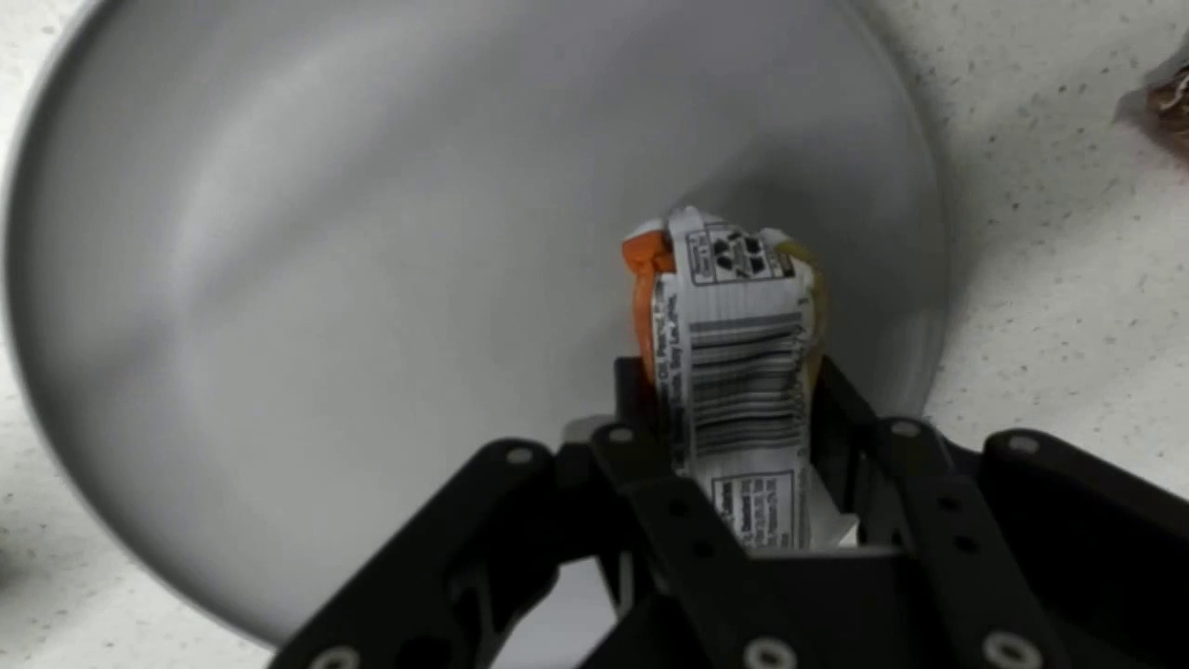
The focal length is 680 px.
Measured across, the barcode @ (749, 412) comes to 2.3 cm.
In camera coordinates, the barcode @ (749, 412) has a depth of 15.1 cm.
